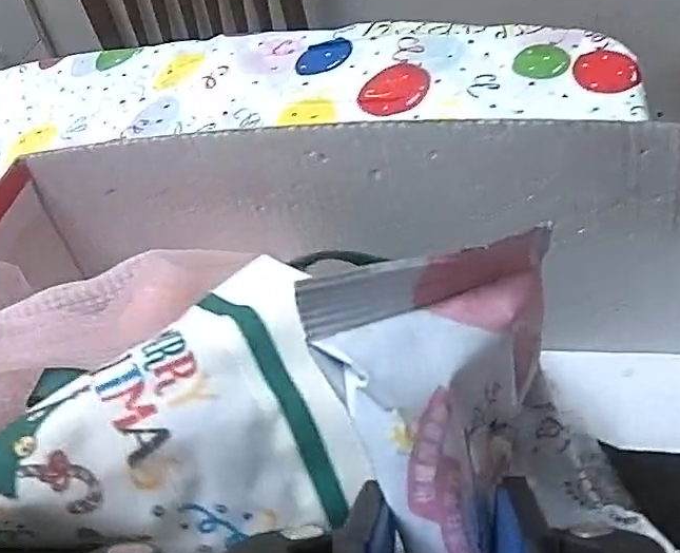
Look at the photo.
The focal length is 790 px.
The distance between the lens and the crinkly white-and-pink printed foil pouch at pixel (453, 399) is 0.137 metres.
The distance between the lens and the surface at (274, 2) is 1.153 metres.
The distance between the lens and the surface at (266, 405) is 0.183 metres.
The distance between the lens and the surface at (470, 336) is 0.142 metres.
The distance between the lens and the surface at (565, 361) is 0.285 metres.
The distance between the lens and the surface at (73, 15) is 1.323 metres.
